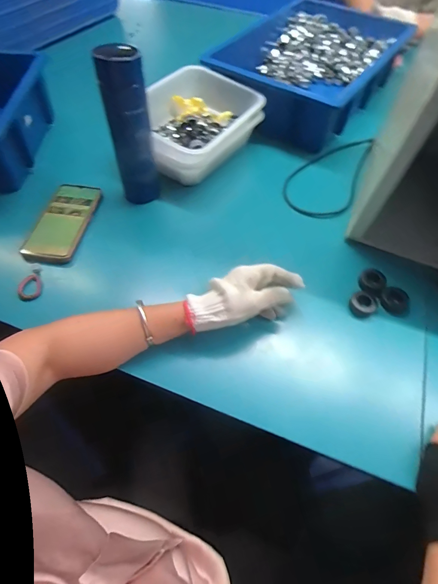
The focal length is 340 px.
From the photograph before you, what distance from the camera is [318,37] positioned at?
0.903 metres

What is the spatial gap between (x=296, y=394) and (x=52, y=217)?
1.639 ft

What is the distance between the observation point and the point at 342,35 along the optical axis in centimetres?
91.7

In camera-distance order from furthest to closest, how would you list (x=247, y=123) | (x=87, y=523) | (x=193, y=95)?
(x=193, y=95) → (x=247, y=123) → (x=87, y=523)

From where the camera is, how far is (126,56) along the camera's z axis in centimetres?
46.0

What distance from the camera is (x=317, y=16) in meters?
0.911

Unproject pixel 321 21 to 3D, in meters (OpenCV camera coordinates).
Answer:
(0.278, -0.730, 0.914)

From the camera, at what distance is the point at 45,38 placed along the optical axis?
1.083 meters

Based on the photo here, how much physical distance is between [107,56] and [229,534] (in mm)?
690

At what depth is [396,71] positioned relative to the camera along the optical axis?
95.6cm

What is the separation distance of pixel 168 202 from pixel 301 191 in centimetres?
25.4

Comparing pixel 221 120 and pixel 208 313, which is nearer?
pixel 208 313

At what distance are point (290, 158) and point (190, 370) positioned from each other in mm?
498

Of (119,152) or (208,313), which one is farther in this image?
(119,152)

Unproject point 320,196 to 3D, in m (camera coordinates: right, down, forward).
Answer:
(0.188, -0.178, 0.629)

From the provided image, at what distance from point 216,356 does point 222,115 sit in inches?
20.86

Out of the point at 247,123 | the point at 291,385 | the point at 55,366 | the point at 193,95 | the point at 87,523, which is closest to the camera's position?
the point at 87,523

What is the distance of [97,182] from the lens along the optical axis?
2.138 feet

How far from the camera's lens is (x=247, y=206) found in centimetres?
65.1

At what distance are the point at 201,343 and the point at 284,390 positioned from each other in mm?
133

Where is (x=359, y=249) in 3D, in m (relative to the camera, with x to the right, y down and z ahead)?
(0.231, -0.070, 0.556)

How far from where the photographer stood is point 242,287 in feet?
1.408

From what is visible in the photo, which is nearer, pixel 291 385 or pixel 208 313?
pixel 208 313
